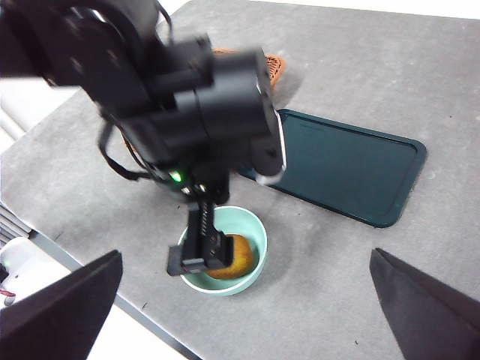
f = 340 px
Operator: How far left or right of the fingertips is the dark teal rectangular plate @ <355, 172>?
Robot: Right: 16.6 centimeters
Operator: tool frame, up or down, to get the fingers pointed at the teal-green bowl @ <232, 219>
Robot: Down
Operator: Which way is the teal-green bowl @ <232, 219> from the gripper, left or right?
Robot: Left
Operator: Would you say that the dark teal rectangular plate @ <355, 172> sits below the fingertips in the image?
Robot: No
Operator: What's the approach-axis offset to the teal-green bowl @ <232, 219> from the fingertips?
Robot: 31.3 centimeters
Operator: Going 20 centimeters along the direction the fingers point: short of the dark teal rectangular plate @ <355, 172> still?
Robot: Yes
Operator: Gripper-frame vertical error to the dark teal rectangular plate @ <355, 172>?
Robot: Down: 10.4 centimeters
